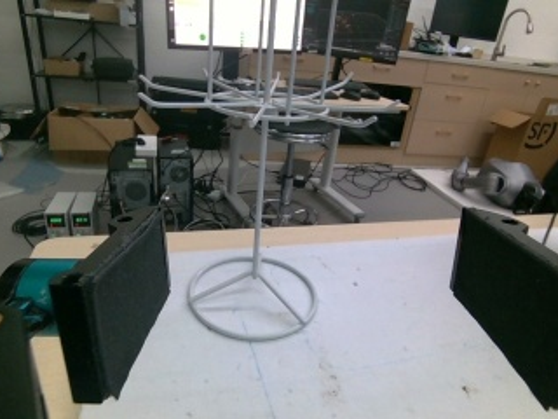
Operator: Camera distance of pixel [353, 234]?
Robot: 0.57 metres
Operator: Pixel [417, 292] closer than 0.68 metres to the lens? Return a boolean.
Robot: True
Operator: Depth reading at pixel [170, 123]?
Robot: 2.80 metres
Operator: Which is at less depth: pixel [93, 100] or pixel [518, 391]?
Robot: Pixel [518, 391]
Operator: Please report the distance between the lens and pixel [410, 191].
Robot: 2.58 metres
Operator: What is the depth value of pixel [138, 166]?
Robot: 1.49 metres
